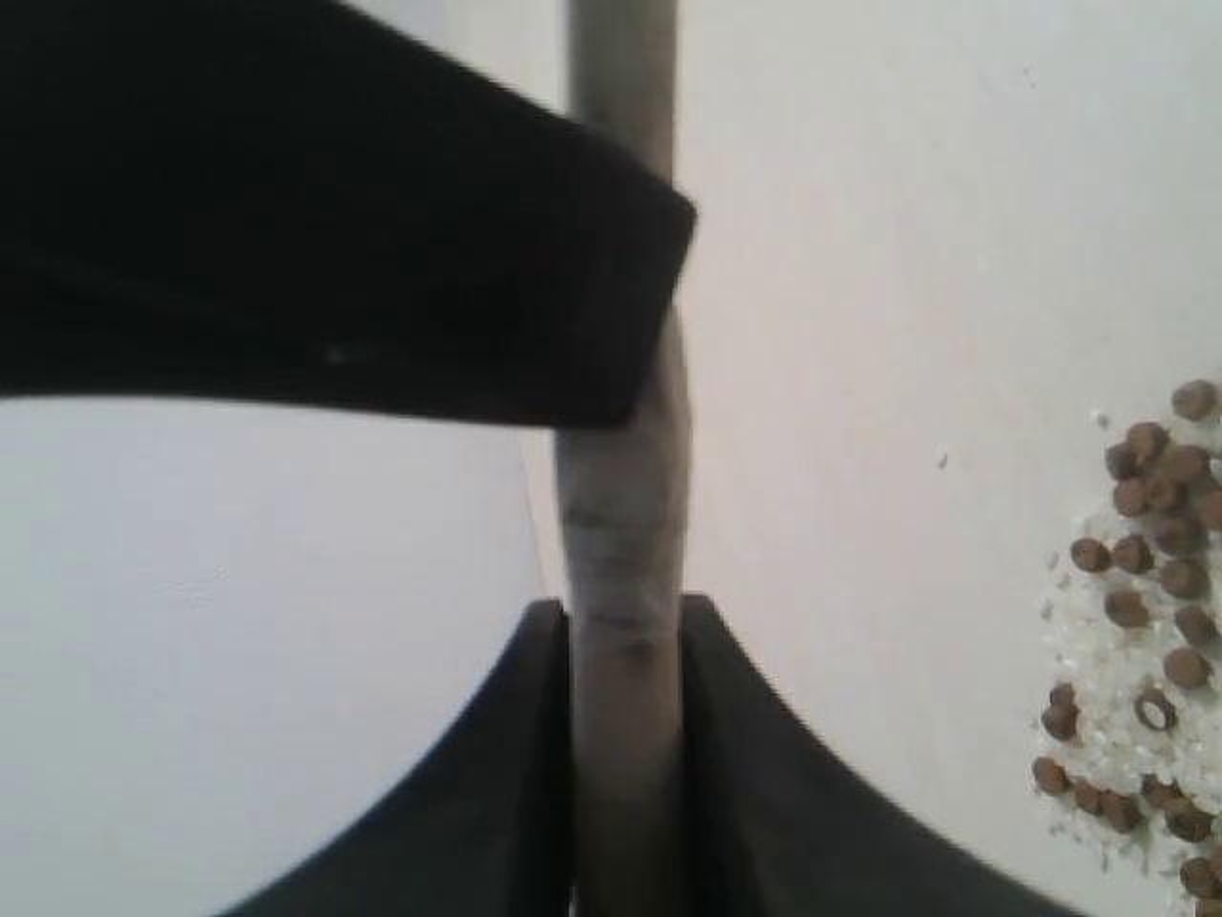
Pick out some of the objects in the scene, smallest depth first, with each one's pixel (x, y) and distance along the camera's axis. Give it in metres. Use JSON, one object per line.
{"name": "brown pellet", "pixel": [1194, 400], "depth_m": 0.178}
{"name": "brown pellet", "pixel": [1186, 465], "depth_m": 0.179}
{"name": "brown pellet", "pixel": [1184, 820], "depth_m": 0.179}
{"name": "brown pellet", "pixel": [1196, 625], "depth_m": 0.179}
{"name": "brown pellet", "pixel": [1184, 667], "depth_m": 0.180}
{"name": "brown pellet", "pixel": [1179, 537], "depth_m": 0.181}
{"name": "brown pellet", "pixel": [1179, 577], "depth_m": 0.182}
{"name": "brown pellet", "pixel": [1159, 493], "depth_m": 0.183}
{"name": "brown pellet", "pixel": [1154, 709], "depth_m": 0.185}
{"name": "brown pellet", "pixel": [1148, 442], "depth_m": 0.186}
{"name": "brown pellet", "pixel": [1133, 554], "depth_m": 0.189}
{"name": "brown pellet", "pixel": [1129, 495], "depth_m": 0.189}
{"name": "brown pellet", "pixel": [1121, 812], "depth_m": 0.189}
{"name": "brown pellet", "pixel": [1127, 608], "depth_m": 0.191}
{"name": "brown pellet", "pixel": [1087, 797], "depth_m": 0.198}
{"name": "brown pellet", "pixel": [1089, 554], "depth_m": 0.198}
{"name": "brown pellet", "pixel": [1060, 723], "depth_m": 0.205}
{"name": "brown pellet", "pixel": [1051, 778], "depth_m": 0.207}

